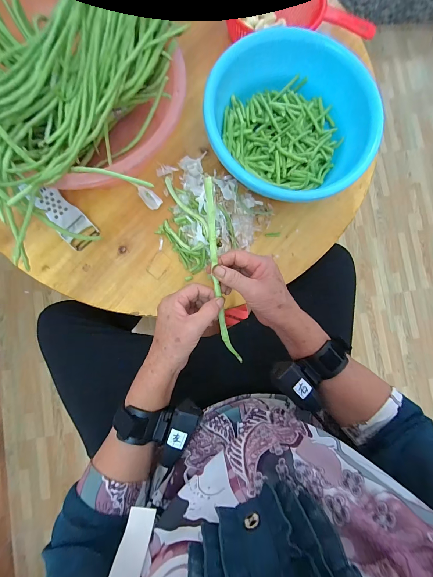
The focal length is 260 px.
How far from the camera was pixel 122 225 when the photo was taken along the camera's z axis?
1.546ft

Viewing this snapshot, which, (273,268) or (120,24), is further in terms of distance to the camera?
(120,24)

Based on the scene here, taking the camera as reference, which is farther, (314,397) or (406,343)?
(406,343)

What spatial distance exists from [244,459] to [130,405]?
0.136m

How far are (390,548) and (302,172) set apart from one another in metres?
0.460

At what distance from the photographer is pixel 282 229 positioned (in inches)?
19.50

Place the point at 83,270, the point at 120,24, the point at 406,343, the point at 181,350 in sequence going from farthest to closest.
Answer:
the point at 406,343 → the point at 83,270 → the point at 120,24 → the point at 181,350

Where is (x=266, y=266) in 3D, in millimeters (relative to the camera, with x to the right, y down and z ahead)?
(60, -27, 310)

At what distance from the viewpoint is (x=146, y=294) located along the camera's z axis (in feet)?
1.532

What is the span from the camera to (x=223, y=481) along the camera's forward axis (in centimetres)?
25.4

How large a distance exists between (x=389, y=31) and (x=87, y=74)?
135.9 cm

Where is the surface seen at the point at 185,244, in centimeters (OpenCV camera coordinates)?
(-5.7, -8.1, 46.8)

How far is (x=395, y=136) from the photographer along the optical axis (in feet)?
3.417

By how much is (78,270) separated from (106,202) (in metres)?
0.134

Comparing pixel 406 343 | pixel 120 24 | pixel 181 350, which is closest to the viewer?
pixel 181 350

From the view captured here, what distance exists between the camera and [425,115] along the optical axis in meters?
1.045

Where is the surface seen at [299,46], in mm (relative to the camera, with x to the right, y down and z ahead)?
(139, -407, 431)

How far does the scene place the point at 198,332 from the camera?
0.295 m

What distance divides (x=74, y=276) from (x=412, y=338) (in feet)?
3.734

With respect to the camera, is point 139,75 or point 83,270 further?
point 83,270

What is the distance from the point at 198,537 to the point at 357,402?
0.222 metres

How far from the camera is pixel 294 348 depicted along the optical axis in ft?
1.082

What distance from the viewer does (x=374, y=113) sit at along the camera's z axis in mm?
416
